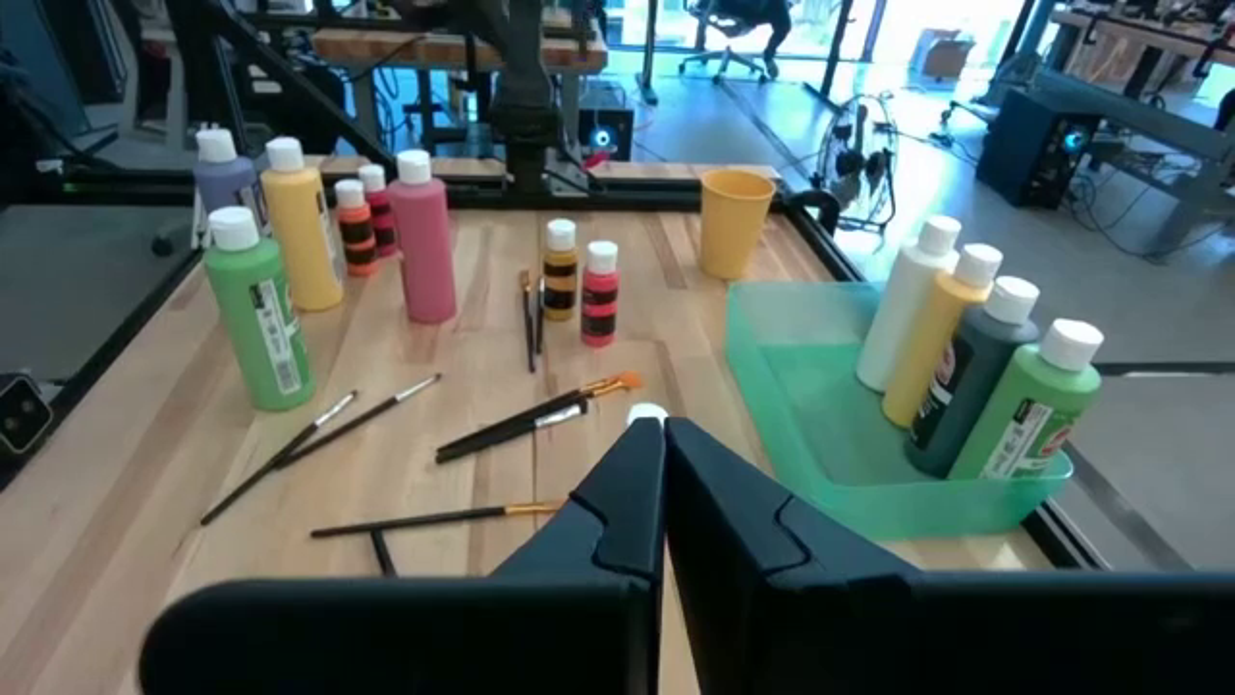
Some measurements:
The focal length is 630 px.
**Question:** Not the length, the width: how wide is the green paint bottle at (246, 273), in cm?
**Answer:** About 4.7 cm

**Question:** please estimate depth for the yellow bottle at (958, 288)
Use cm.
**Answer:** About 46.1 cm

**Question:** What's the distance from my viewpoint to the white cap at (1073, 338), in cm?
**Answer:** About 36.9 cm

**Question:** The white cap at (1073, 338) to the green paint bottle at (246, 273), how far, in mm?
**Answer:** About 536 mm

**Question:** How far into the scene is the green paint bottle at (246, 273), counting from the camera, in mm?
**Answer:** About 431 mm

